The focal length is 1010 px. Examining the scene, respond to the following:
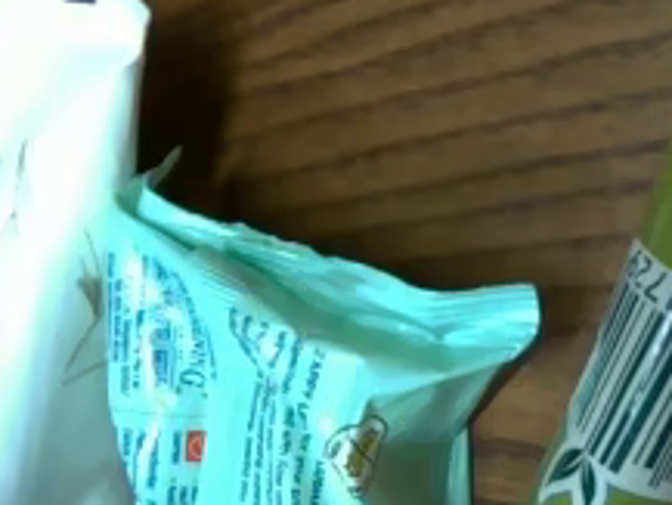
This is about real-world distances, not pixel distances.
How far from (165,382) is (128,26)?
0.059 metres

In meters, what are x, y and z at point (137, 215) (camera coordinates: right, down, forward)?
(-0.031, -0.005, 0.173)

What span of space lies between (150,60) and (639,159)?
0.106 m

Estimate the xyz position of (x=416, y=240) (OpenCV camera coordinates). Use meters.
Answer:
(0.014, -0.002, 0.174)

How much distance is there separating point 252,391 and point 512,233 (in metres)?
0.048

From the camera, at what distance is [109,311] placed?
6.88 inches

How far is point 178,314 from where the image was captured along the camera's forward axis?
165mm

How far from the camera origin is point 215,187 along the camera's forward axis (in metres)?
0.204

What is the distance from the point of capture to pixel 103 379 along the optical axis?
0.194 metres

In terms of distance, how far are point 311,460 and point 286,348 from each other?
0.018 meters

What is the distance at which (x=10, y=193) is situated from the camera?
0.189 metres

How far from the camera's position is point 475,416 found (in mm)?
168

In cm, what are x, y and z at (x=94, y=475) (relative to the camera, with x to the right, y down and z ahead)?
(-4.6, 4.4, 20.6)

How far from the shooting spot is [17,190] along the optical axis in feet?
0.617

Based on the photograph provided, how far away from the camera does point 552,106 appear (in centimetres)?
15.7

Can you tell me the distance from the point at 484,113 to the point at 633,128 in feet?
0.086

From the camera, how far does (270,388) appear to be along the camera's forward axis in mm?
153
